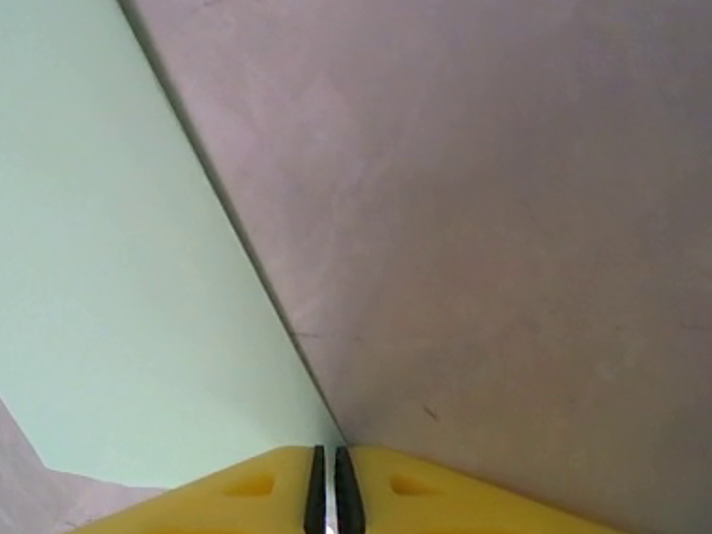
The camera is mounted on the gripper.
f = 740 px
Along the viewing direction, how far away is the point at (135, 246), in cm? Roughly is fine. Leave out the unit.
10

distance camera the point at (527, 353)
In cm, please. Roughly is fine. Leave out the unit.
7

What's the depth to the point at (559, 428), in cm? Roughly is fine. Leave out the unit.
7

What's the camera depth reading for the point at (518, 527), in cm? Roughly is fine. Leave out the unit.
7

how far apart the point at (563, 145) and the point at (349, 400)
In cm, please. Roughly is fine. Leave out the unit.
4

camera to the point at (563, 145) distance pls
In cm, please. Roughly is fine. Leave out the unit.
6

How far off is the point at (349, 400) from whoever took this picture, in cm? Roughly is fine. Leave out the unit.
9

